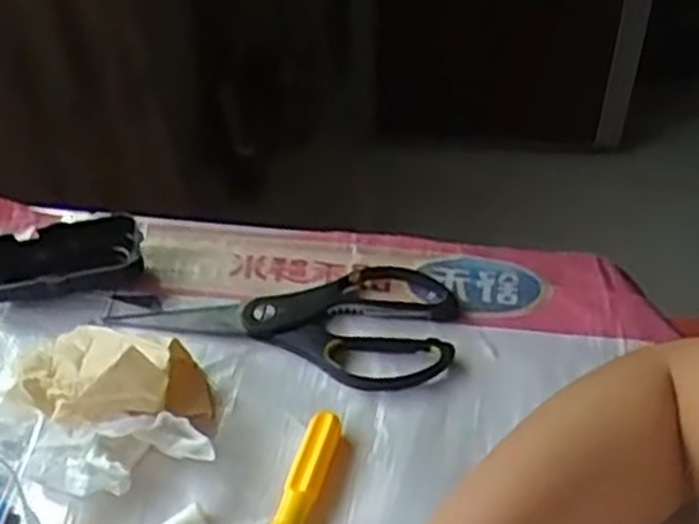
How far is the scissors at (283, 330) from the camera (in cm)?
56.7
